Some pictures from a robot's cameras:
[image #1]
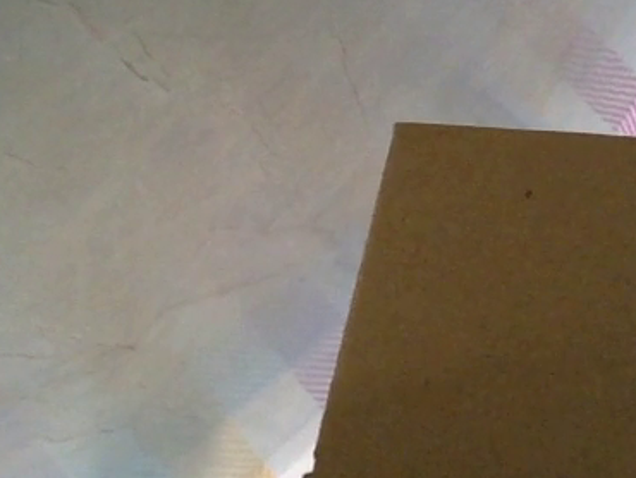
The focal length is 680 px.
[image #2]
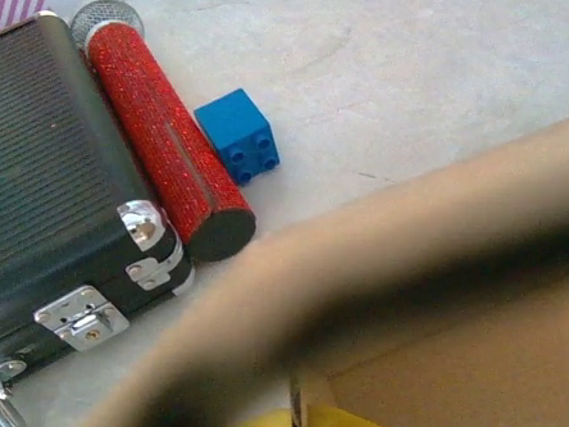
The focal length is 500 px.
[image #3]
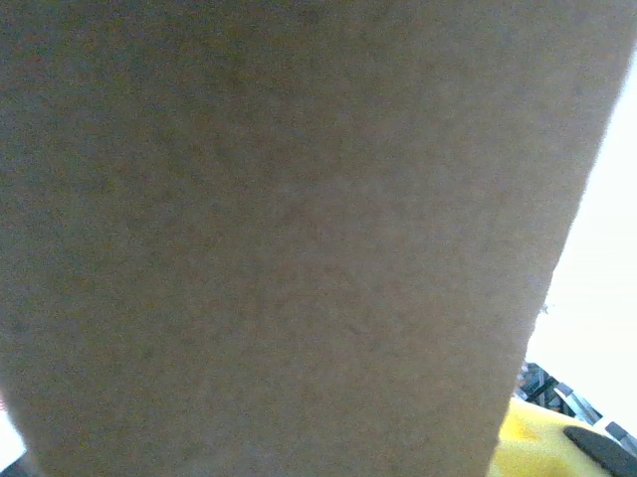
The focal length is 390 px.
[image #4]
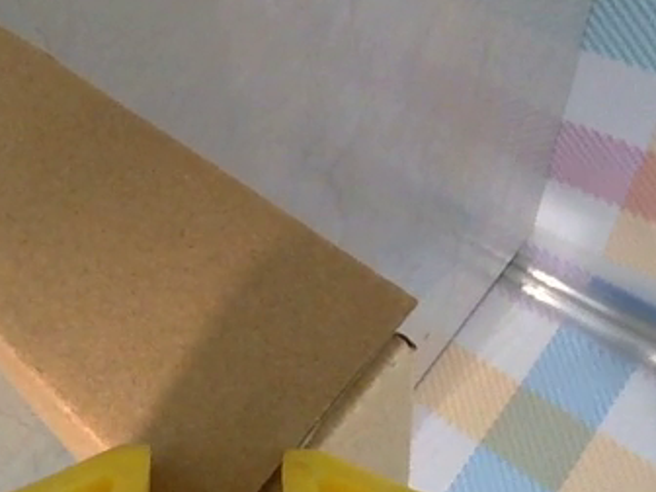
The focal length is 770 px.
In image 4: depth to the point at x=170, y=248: 106 mm
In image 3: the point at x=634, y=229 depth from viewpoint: 220 mm
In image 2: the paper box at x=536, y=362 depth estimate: 199 mm
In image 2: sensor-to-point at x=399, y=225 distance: 259 mm
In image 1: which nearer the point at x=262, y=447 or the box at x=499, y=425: the box at x=499, y=425
